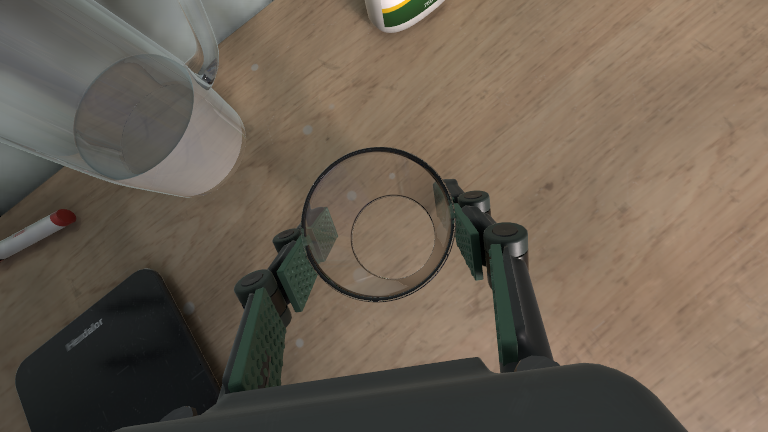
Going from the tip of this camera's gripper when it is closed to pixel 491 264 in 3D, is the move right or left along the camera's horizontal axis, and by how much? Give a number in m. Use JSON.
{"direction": "right", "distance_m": 0.037}

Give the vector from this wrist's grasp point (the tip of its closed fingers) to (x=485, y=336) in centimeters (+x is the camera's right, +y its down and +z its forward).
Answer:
(8.5, 9.6, 5.8)

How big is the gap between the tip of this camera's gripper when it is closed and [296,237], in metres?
0.051

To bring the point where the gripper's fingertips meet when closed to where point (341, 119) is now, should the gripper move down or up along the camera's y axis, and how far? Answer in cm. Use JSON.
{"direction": "up", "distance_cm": 10.2}

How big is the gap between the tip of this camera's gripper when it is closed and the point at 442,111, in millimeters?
154

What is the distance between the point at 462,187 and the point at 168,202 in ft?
0.988

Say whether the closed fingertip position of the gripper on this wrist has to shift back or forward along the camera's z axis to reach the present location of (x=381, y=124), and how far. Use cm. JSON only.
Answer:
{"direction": "forward", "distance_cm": 10.3}

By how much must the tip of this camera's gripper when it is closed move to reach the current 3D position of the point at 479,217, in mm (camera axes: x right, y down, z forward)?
(44, -3, -46)

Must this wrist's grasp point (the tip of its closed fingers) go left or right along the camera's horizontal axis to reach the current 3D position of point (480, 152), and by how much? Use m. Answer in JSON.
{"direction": "right", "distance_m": 0.090}

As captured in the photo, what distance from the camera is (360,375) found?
53 mm

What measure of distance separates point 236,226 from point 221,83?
16.5 centimetres

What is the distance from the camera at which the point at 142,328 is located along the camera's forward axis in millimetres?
252

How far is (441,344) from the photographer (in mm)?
232

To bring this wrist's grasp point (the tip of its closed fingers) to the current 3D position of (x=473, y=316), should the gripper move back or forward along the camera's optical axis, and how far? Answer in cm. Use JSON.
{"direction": "forward", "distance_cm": 6.2}

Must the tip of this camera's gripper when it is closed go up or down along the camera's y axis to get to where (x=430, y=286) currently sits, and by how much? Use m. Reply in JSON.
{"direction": "down", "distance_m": 0.057}

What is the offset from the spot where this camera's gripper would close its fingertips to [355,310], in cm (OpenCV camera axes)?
(-2.4, 8.0, 7.6)

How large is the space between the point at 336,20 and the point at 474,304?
0.322 meters

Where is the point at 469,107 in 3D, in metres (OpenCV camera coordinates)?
(0.082, -0.103, 0.264)

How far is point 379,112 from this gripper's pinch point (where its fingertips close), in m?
0.151

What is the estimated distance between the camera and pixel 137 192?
29.9cm
